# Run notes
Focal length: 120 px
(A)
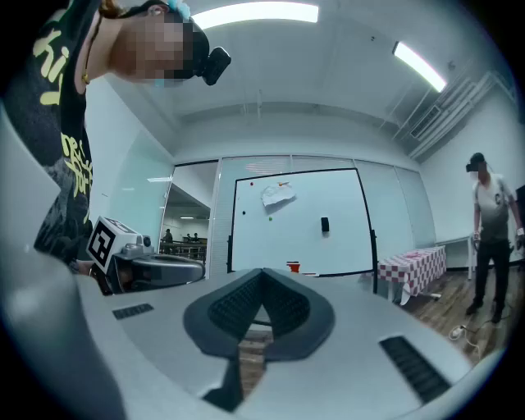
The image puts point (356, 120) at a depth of 2.05 metres.
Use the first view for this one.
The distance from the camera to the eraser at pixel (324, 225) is 0.86 metres.
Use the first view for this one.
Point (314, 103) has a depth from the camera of 1.85 metres.
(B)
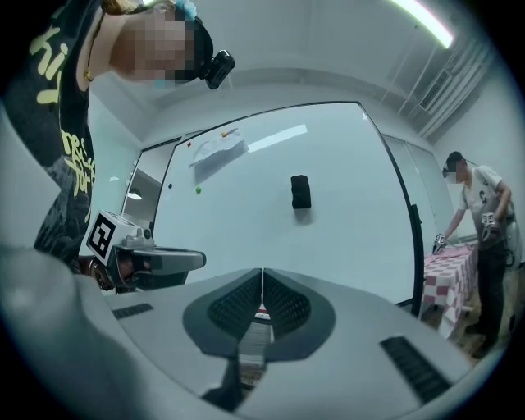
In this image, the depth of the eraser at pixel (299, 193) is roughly 0.37 metres.
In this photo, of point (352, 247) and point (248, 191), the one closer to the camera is point (352, 247).
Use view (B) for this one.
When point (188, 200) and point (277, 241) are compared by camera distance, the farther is point (188, 200).
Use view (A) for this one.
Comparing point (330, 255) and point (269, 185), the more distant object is point (269, 185).
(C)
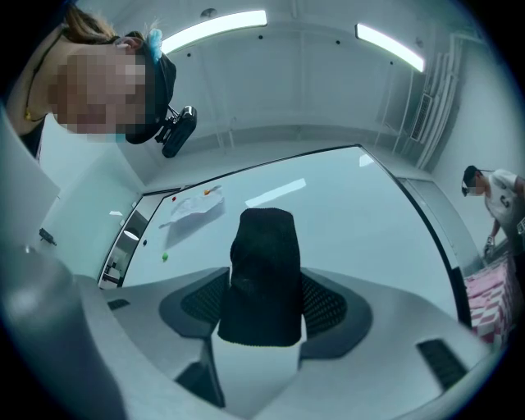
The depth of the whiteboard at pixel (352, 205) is 0.29 metres.
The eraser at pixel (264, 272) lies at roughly 0.09 metres from the camera.
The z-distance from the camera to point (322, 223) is 0.29 metres.
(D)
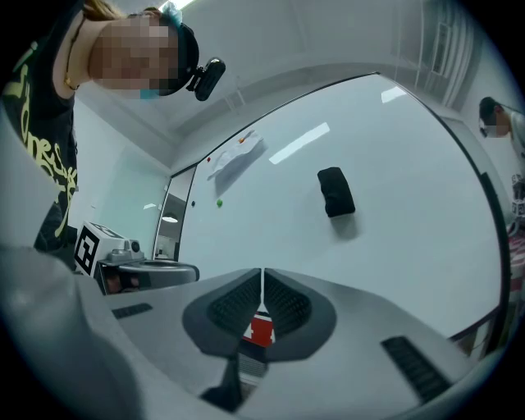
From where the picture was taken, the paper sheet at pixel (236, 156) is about 0.47 metres away.
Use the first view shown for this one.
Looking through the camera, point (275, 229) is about 0.98 metres away.
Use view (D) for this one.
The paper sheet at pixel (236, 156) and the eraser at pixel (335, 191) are 0.39 metres apart.
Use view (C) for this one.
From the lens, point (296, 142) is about 2.05 metres away.
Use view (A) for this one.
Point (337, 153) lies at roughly 1.94 metres from the camera.
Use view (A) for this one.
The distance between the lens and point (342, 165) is 1.79 metres.
